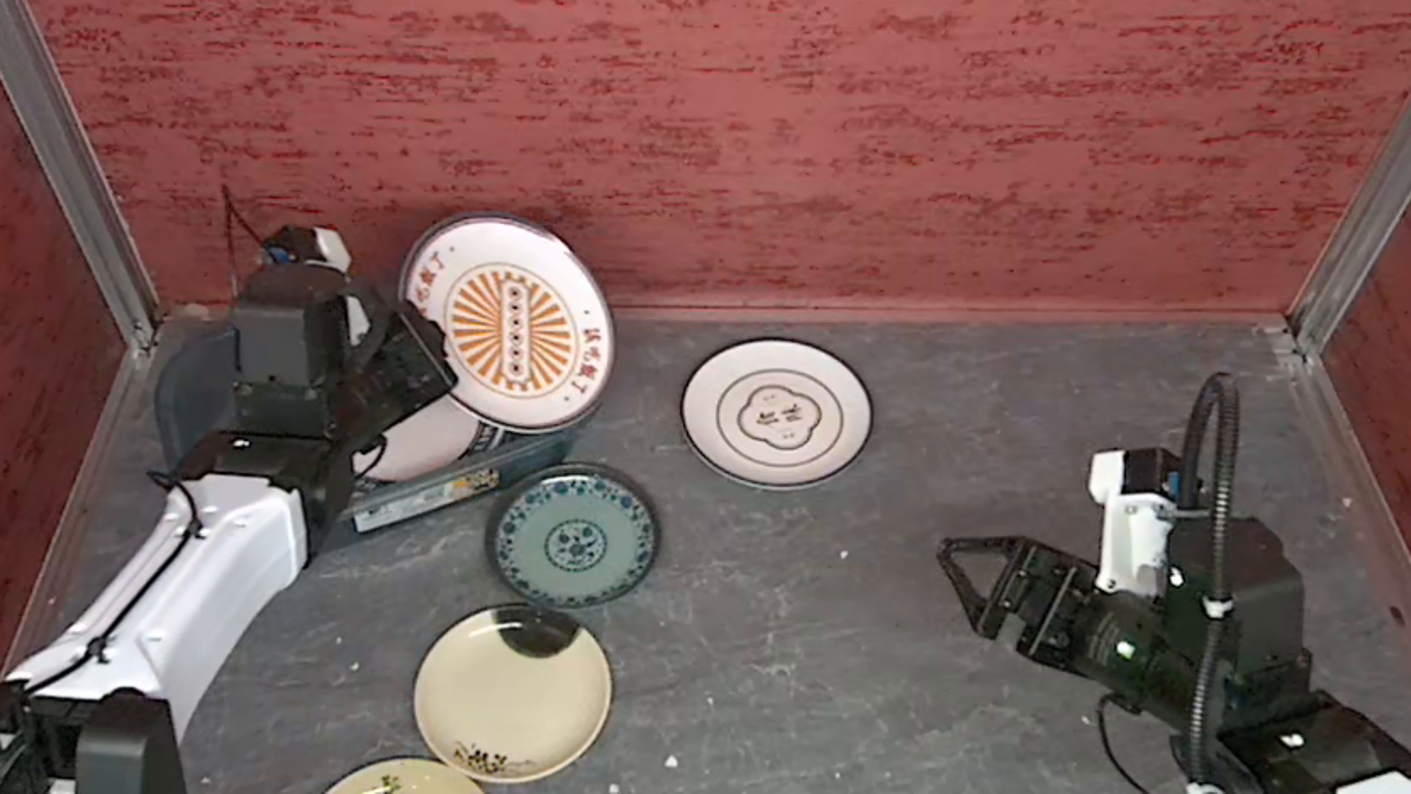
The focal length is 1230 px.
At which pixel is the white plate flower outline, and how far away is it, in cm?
(758, 411), 116.4 cm
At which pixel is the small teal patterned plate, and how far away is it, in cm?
(565, 535), 107.4 cm
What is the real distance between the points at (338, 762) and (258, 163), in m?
0.559
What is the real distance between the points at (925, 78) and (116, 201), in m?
0.769
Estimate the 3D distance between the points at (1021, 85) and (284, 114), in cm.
65.5
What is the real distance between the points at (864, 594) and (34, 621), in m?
0.719
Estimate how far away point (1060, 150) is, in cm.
112.7
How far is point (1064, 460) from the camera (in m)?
1.142
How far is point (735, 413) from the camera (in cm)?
116.4
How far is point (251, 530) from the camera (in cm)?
60.6
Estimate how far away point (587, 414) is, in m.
0.951
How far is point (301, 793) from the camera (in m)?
0.917
